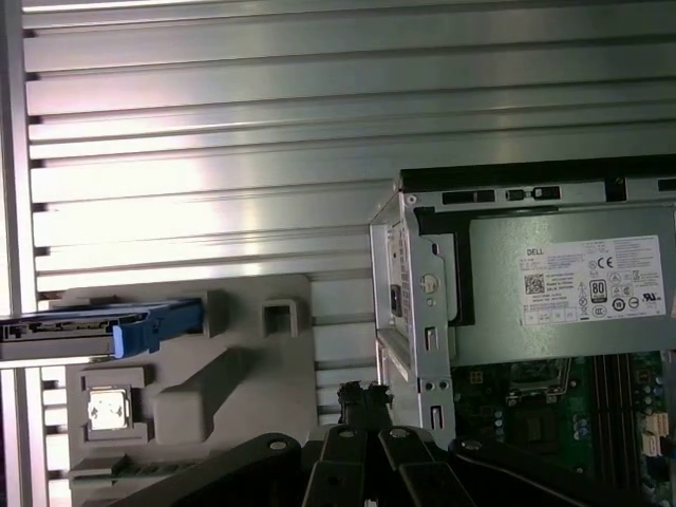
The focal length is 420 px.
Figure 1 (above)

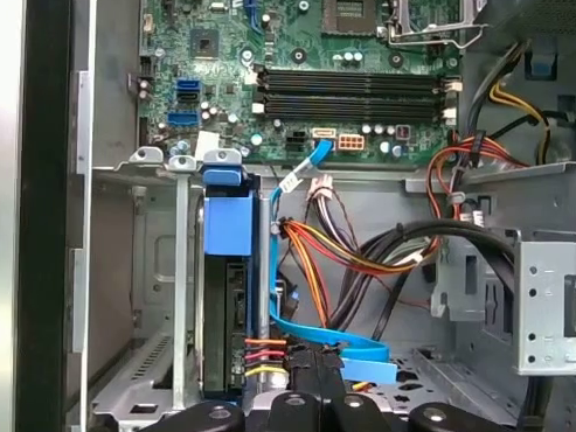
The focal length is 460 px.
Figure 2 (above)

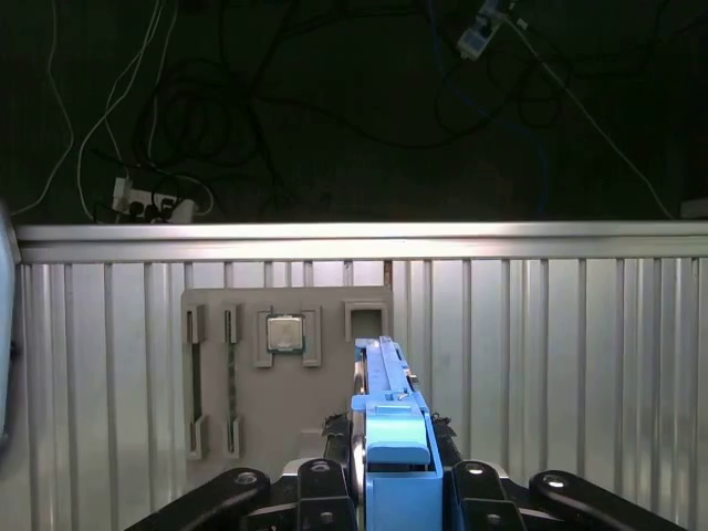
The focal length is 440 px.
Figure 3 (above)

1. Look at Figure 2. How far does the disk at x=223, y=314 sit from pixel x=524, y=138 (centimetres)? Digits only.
28.8
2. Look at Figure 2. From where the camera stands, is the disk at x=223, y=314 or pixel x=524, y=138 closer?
disk at x=223, y=314
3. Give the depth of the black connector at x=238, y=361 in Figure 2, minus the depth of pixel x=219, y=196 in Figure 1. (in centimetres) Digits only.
-16.3
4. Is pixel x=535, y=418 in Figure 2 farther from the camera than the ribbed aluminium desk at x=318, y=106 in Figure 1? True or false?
false
